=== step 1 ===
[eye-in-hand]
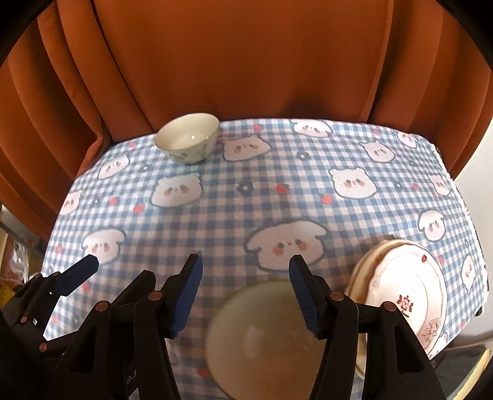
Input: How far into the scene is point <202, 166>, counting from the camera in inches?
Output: 14.4 inches.
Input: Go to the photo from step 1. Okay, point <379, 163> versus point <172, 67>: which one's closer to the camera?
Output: Point <172, 67>.
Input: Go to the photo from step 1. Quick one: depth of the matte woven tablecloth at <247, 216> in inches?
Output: 11.8 inches.
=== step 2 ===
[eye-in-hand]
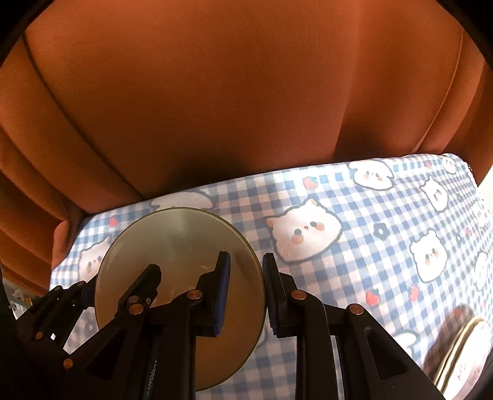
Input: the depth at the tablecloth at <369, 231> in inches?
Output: 9.2 inches.
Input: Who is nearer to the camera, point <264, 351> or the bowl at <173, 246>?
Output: The bowl at <173, 246>.
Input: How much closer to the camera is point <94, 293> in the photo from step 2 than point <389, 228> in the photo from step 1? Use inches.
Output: 6.6 inches.
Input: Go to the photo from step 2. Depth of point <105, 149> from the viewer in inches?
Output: 7.7 inches.
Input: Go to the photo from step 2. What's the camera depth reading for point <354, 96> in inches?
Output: 7.8 inches.
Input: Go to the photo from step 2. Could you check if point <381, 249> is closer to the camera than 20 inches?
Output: Yes.
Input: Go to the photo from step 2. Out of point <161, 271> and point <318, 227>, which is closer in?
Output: Point <161, 271>.
